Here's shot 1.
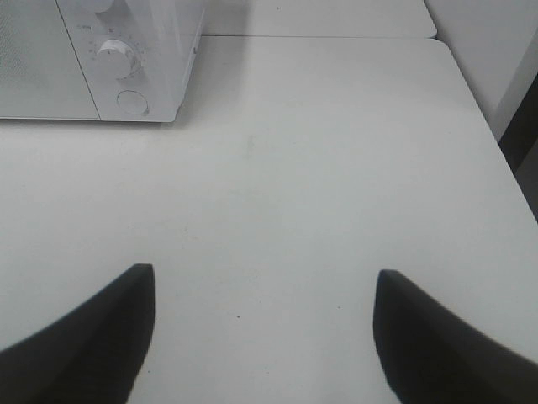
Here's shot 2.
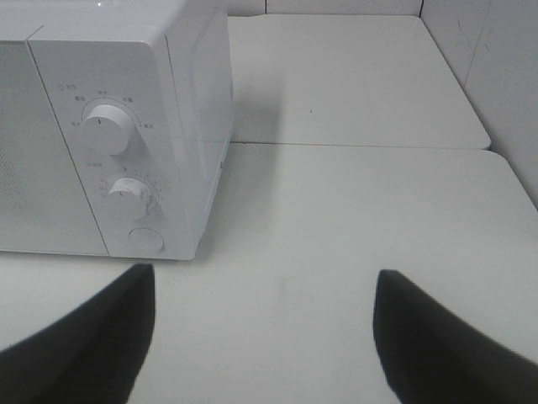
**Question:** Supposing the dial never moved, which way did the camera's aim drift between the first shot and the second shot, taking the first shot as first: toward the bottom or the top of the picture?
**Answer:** the top

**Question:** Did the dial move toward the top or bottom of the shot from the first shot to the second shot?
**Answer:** bottom

